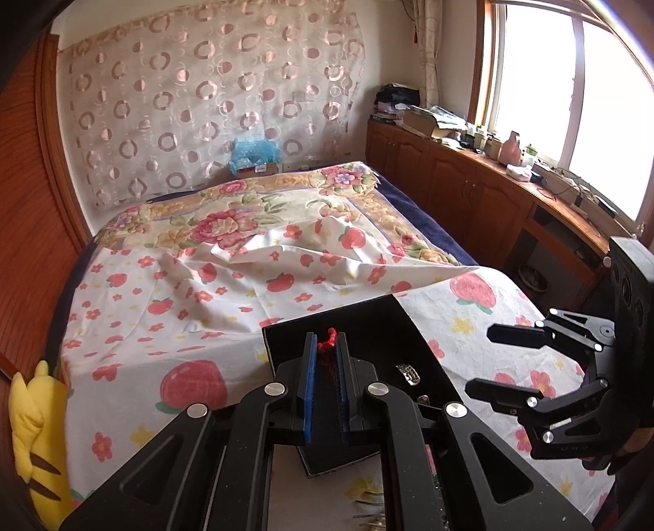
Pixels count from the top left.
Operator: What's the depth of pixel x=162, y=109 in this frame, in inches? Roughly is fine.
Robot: 45
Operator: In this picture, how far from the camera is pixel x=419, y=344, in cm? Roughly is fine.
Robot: 20
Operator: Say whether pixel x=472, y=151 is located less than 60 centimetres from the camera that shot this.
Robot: no
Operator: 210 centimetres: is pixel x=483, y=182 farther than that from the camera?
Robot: no
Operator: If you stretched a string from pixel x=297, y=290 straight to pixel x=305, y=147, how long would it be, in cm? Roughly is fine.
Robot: 157
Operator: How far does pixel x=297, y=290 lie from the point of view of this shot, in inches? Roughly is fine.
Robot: 25
